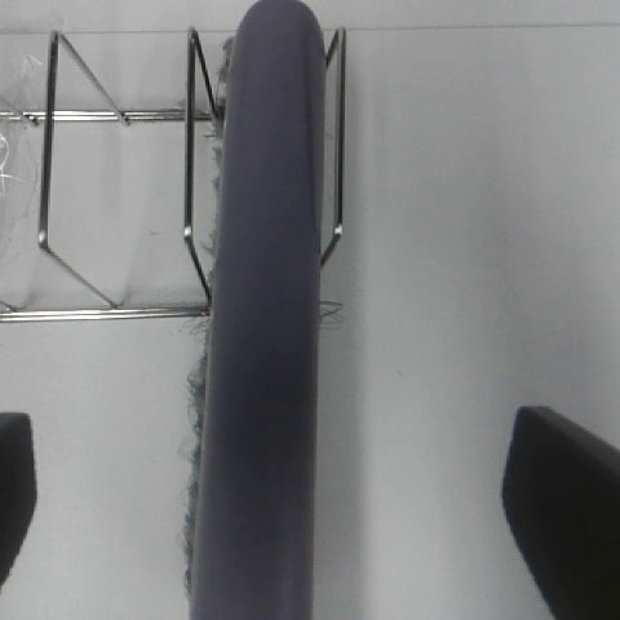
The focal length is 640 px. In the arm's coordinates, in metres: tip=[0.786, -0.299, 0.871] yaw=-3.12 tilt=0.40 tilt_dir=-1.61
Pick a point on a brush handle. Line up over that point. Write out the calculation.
Brush handle: pixel (262, 324)
Spot straight below the gripper: (261, 415)
Error right in the picture ≈ 0.000 m
Error up in the picture ≈ 0.023 m
Picture right, in the arm's axes = (cos(yaw), sin(yaw)) = (cos(-3.12), sin(-3.12)) = (-1.000, -0.022)
Picture up, in the arm's axes = (-sin(yaw), cos(yaw)) = (0.022, -1.000)
Move = error right × picture right + error up × picture up = 0.000 × (-1.000, -0.022) + 0.023 × (0.022, -1.000) = (0.001, -0.023) m
New position = tip + move = (0.786, -0.299) + (0.001, -0.023) = (0.787, -0.322) m
Distance to move = √(0.001² + (-0.023)²) = 0.023 m
Already lined up (within 0.02 m)? 0.023 ≥ 0.02, so no
